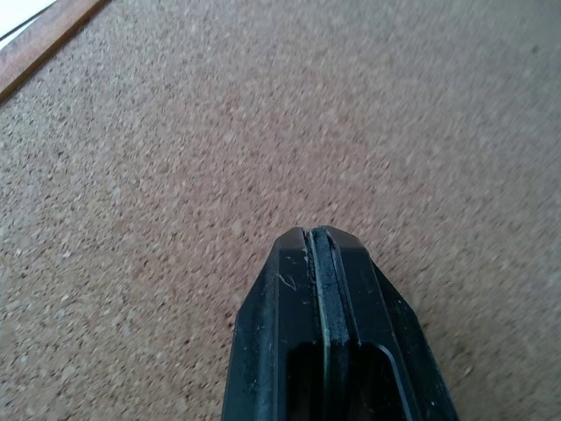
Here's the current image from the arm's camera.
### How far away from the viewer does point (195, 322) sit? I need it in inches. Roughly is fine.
4 inches

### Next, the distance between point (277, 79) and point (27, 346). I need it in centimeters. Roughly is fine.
13 centimeters

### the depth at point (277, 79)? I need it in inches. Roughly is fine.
6 inches

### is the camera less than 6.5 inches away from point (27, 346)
yes

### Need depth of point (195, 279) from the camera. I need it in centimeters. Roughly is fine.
11 centimeters

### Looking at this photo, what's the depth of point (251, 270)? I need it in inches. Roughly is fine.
4 inches

